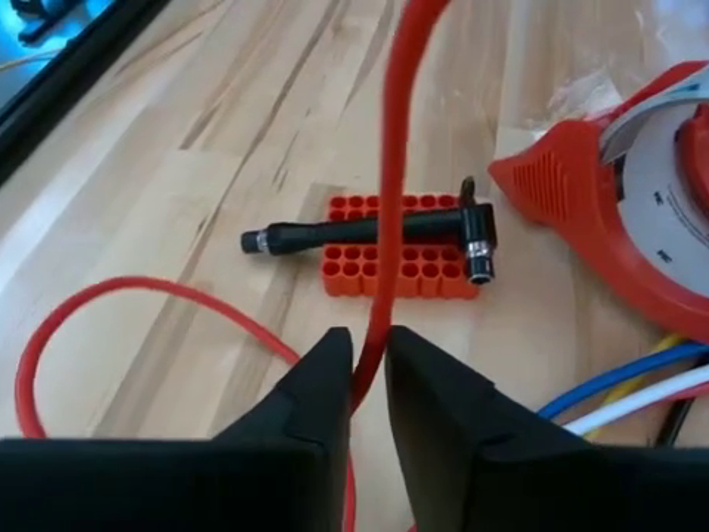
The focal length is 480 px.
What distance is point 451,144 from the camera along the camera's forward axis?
0.26m

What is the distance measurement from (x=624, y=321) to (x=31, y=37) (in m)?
2.71

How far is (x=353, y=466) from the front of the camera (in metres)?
0.16

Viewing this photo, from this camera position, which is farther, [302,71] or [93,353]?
[302,71]

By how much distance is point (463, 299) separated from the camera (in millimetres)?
199

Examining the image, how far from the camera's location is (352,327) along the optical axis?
0.639 feet

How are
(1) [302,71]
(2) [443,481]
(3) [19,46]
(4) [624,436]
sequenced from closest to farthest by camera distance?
1. (2) [443,481]
2. (4) [624,436]
3. (1) [302,71]
4. (3) [19,46]

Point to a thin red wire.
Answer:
(389,207)

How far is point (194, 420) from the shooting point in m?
0.17

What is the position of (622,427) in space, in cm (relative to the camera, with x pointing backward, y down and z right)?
(-16.5, 5.4, 8.9)

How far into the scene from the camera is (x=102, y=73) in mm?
328

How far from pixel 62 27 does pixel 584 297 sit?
2685 millimetres

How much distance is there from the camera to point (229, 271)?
0.22 m

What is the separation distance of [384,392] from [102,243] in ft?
0.52

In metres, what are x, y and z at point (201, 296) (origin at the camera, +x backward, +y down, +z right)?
(-0.204, 0.013, -0.067)

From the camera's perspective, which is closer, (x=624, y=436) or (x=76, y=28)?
(x=624, y=436)

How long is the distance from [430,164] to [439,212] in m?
0.06

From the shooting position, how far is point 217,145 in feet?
0.89

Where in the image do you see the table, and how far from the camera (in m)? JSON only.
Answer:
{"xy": [76, 319], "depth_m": 0.205}
